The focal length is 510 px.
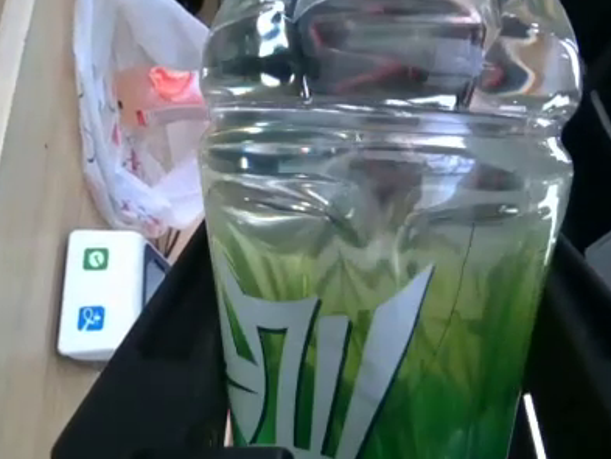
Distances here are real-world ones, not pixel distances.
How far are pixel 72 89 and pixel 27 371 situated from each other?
8.96 inches

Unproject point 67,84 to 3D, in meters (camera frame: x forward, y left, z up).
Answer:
(0.420, 0.190, 0.116)

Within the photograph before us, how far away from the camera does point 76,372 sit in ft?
1.318

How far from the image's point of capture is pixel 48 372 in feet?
1.178

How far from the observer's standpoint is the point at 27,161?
351mm

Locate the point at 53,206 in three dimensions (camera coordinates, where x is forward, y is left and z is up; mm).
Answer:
(384, 183, 17)

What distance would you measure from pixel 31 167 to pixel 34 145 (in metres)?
0.017

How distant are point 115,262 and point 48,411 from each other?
0.110m

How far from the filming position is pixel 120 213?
48.7 centimetres

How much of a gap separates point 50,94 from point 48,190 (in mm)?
74

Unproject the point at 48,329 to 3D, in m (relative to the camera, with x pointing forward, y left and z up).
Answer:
(0.362, 0.175, -0.068)

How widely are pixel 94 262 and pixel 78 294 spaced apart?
0.027m

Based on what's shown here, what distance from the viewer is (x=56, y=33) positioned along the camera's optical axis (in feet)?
1.339

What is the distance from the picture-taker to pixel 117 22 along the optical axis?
1.722ft

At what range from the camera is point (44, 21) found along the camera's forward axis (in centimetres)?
38.9

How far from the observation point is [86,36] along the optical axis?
405mm

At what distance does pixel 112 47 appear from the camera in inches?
21.15

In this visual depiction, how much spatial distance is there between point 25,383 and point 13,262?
0.076m
